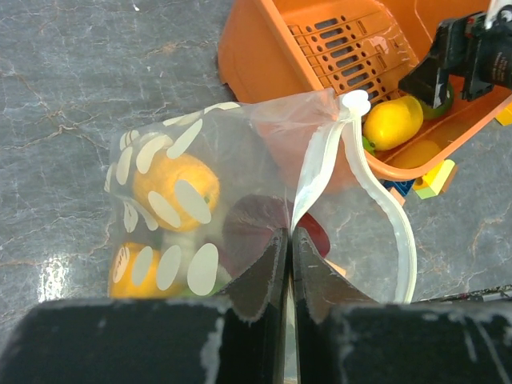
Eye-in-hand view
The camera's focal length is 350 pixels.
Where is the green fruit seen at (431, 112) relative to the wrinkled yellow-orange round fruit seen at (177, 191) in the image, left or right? right
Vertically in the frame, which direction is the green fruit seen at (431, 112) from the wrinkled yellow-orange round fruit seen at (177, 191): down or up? up
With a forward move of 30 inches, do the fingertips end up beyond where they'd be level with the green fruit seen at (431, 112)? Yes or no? yes
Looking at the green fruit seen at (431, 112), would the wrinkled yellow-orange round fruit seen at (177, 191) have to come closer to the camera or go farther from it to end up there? farther
